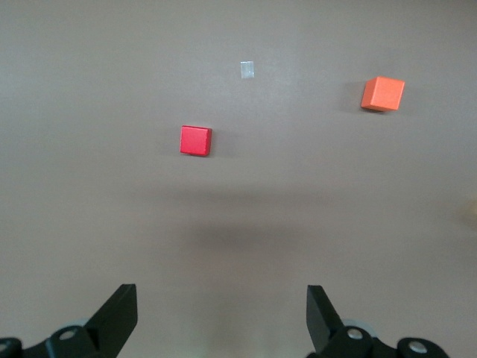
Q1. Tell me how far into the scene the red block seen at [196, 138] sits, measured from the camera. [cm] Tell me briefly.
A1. Its depth is about 51.3 cm.

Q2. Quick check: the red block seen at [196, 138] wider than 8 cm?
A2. no

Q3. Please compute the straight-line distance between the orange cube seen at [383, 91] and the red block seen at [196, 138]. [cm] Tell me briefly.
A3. Estimated: 33.2 cm.

